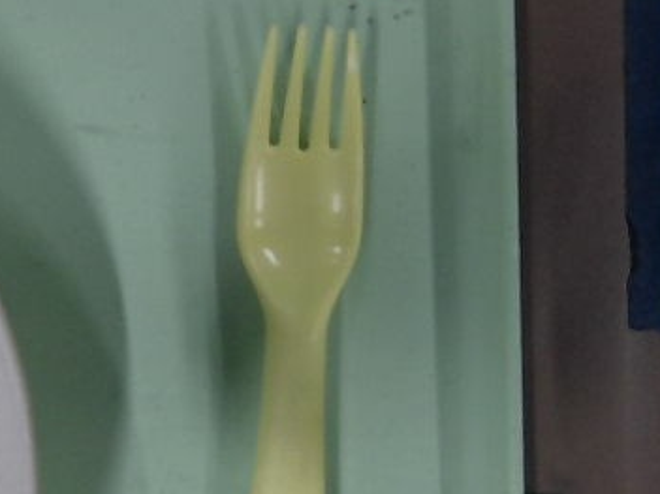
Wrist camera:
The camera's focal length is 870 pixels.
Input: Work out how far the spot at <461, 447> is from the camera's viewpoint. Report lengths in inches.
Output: 7.5 in
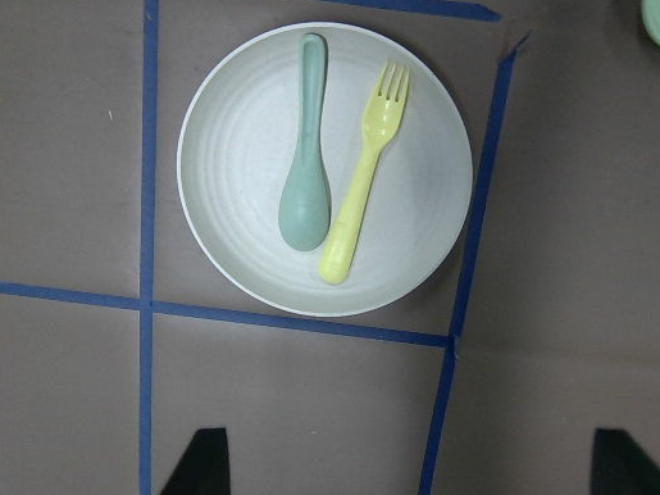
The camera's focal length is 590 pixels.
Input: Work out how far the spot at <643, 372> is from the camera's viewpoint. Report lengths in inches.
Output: 18.0 in
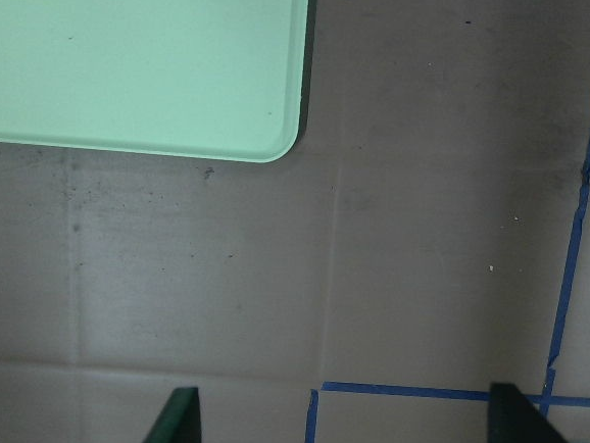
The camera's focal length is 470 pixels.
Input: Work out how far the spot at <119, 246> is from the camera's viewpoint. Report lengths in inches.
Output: 18.1 in
